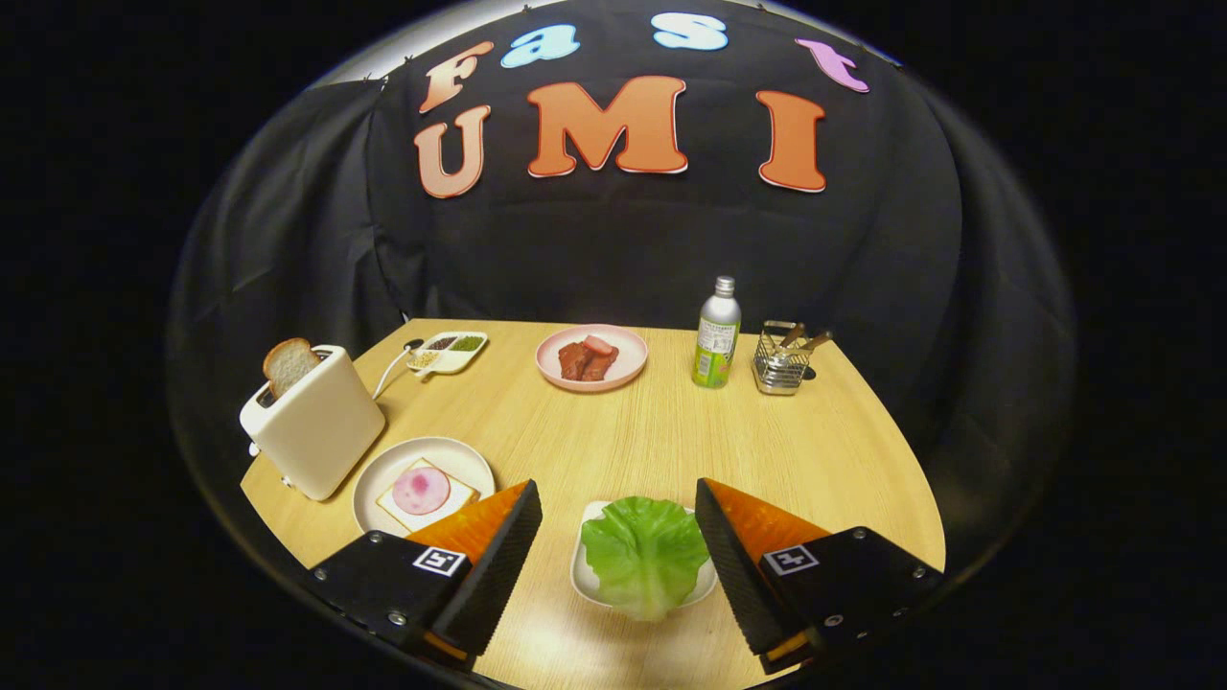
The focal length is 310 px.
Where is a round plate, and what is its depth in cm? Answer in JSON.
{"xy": [633, 348], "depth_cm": 60.2}
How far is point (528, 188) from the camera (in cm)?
64.0
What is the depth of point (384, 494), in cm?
26.7
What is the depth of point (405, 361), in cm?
59.2
